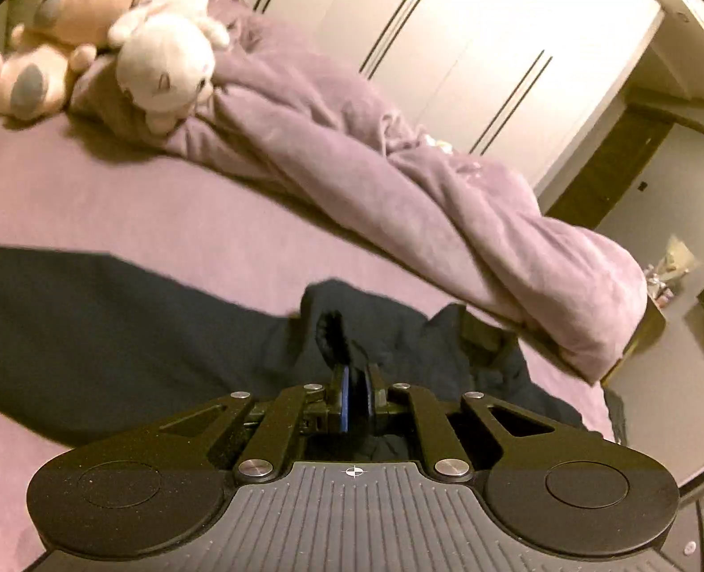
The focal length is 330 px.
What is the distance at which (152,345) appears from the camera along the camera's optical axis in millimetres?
231

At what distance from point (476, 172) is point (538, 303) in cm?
48.1

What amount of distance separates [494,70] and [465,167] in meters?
1.199

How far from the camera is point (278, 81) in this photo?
1.613 ft

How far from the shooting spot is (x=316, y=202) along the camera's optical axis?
51.3cm

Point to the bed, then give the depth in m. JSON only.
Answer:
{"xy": [129, 197], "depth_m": 0.375}

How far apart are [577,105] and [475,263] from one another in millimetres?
1785

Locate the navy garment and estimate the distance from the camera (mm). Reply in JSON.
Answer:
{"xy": [107, 317], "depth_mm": 229}

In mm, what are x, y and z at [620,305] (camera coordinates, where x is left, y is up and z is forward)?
(-545, -39, 512)

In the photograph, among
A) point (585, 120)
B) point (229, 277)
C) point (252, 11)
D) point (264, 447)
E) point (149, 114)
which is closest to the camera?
point (264, 447)

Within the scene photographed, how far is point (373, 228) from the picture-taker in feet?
1.686

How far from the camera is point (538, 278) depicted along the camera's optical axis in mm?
518

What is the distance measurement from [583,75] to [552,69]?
21.0 cm

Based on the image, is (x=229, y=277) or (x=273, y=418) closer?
(x=273, y=418)

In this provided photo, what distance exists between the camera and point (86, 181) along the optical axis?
346 mm

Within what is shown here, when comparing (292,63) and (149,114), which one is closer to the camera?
(149,114)

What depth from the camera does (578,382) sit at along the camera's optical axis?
1.847 ft

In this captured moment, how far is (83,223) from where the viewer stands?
0.305 meters

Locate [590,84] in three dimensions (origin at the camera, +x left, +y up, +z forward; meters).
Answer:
(-1.420, 1.207, 1.323)
